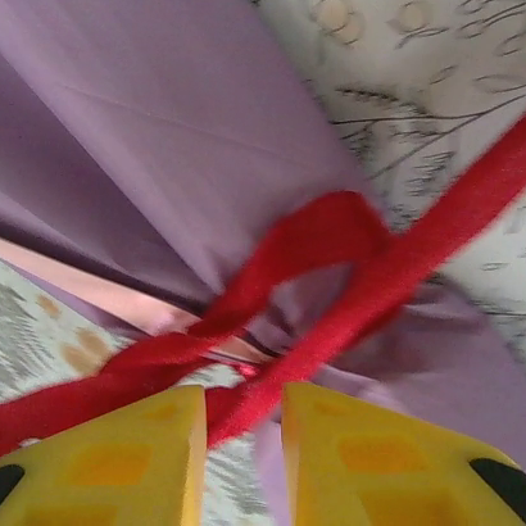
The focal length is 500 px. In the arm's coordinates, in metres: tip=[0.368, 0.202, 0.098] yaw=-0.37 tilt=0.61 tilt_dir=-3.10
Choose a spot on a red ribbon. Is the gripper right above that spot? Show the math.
Red ribbon: at (335, 230)
Going straight down, the gripper lands at: (381, 202)
Gap right in the image ≈ -0.003 m
Gap up in the image ≈ 0.010 m, after correcting for the viewing angle (in raw pixels, the point is below the landing spot)
Image right, in the arm's axes = (cos(yaw), sin(yaw)) = (cos(-0.37), sin(-0.37)) = (0.932, -0.362)
Image up, in the arm's axes = (-sin(yaw), cos(yaw)) = (0.362, 0.932)
Move = gap right · image right + gap up · image up = -0.003 · (0.932, -0.362) + 0.010 · (0.362, 0.932) = (0.001, 0.010) m
Goal = tip + move = (0.368, 0.202) + (0.001, 0.010) = (0.369, 0.212) m
Distance to move = √(0.001² + 0.010²) = 0.010 m
Lined up (within 0.02 m)? 0.010 < 0.02, so yes
